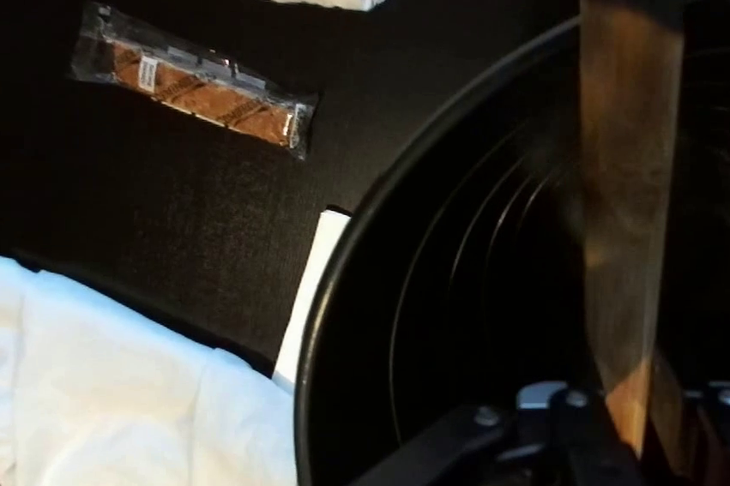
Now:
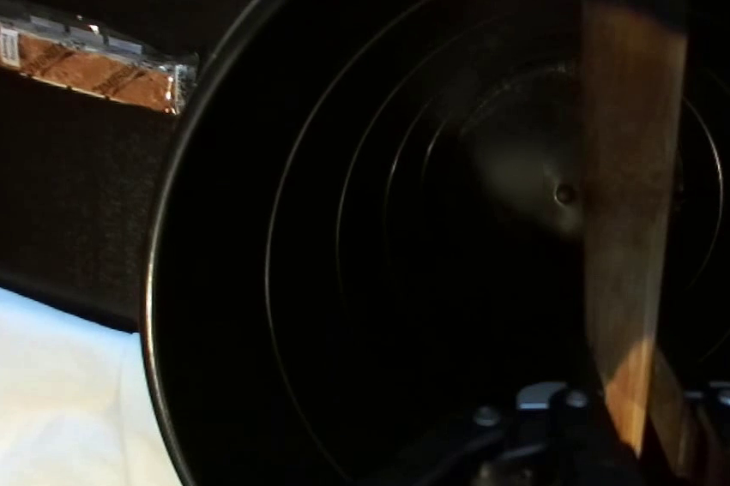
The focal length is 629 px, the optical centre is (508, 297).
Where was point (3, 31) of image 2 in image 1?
[145, 59]
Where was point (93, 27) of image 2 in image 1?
[224, 61]
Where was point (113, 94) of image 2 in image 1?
[234, 124]
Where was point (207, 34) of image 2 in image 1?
[326, 76]
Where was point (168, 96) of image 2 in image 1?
[285, 131]
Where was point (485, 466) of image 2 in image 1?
on the gripper
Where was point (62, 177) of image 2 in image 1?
[172, 195]
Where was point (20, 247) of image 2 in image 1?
[122, 256]
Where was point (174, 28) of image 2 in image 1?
[298, 69]
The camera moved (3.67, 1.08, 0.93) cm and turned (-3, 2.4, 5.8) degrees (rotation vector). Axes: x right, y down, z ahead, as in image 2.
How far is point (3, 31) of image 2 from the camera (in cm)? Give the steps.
Match in image 1: (145, 59)
Lens distortion: small
Without the rotation = (145, 59) rotated by (3, -2.4, -5.8) degrees = (76, 55)
Parallax in x = 76 − 3 = 73 px
Pixels from centre = 76 − 508 = -432 px
Depth = (focal length × move right − pixels from centre × move ahead) ÷ parallax = (629 × 3.67 − (-432) × 0.93) ÷ 73 = (2308.43 − (-401.76)) ÷ 73 = 2710.19 ÷ 73 = 37.1 cm
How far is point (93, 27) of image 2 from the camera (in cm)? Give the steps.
Match in image 1: (224, 61)
Lens distortion: small
Without the rotation = (224, 61) rotated by (3, -2.4, -5.8) degrees = (160, 50)
Parallax in x = 160 − 93 = 67 px
Pixels from centre = 160 − 508 = -348 px
Depth = (focal length × move right − pixels from centre × move ahead) ÷ parallax = (629 × 3.67 − (-348) × 0.93) ÷ 67 = (2308.43 − (-323.64)) ÷ 67 = 2632.07 ÷ 67 = 39.3 cm
